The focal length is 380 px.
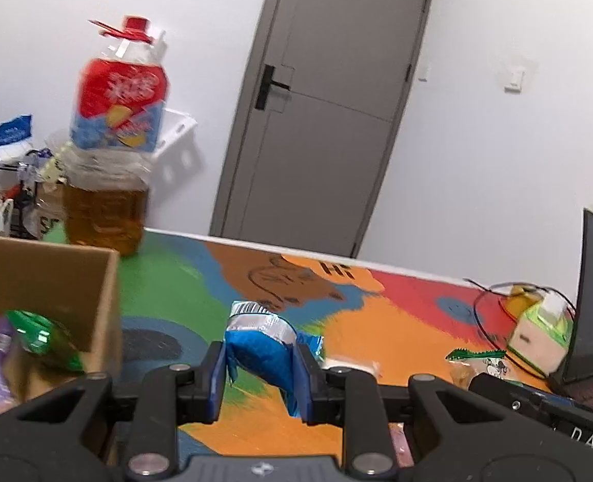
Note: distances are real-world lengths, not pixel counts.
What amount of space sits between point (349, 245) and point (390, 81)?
0.961 metres

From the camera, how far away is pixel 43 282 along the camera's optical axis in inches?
9.05

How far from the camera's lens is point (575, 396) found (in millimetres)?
376

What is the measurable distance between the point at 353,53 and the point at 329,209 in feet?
2.826

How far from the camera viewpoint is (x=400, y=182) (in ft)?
6.243

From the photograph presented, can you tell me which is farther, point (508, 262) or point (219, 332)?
point (508, 262)

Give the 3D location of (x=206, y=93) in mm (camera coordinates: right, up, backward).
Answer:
(-421, 720, -1722)

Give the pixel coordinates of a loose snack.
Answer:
(350,363)

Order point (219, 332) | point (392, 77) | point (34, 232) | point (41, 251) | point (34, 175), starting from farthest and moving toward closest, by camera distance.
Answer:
point (392, 77), point (34, 232), point (34, 175), point (219, 332), point (41, 251)

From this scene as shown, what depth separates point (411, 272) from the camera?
0.676m

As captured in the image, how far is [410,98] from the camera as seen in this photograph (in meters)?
1.899

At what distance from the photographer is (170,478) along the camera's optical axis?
2.04 inches

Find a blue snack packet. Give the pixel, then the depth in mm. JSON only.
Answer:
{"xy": [265, 355], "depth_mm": 142}

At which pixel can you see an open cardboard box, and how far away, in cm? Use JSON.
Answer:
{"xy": [24, 268], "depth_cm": 22.2}

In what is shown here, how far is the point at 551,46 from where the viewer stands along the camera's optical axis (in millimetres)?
971

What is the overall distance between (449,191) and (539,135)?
0.512 meters

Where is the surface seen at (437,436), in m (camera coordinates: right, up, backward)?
(0.031, -0.040, -0.069)

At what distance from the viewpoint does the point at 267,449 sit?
9.60 inches

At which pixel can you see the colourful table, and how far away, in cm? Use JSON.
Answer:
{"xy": [368, 320], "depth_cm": 46.9}

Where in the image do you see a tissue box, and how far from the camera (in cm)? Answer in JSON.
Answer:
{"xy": [542, 335], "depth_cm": 45.3}

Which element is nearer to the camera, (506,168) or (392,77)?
(506,168)

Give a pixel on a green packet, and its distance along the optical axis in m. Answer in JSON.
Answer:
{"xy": [44, 340], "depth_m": 0.210}

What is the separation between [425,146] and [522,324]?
4.613ft
